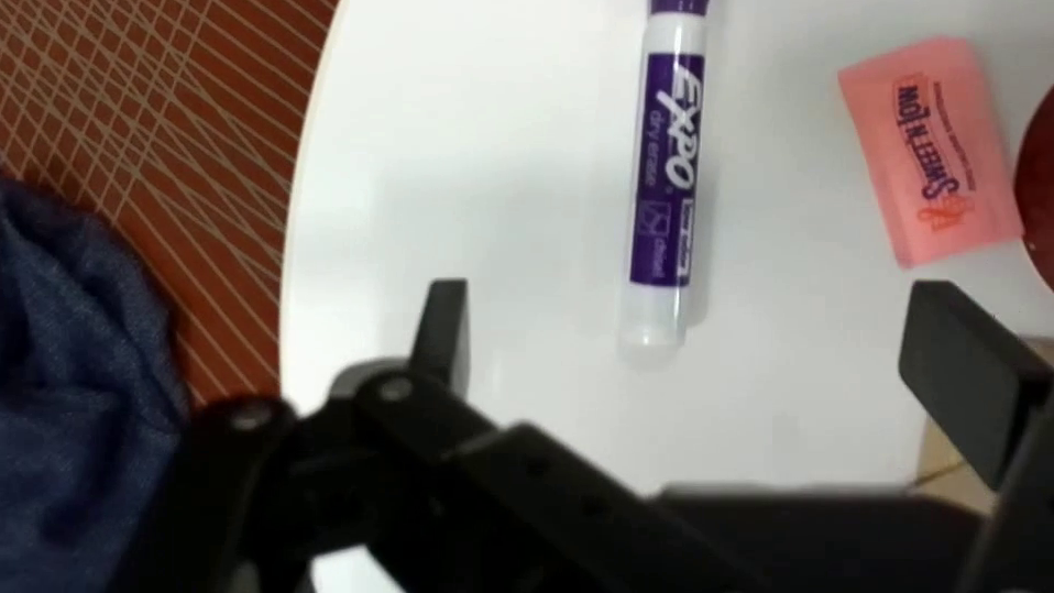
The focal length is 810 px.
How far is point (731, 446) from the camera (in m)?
0.24
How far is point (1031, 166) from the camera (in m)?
0.22
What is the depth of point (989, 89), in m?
0.23
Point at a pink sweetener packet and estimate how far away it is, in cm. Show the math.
Position in the image: (933, 151)
Edges: (901, 47), (968, 252)
Apparent span = sqrt((968 - 901)^2 + (252 - 47)^2) = 216 px
Actual span: about 6.0 cm
Depth = focal length * actual span / apparent span = 810 * 6.0 / 216 = 22.5 cm
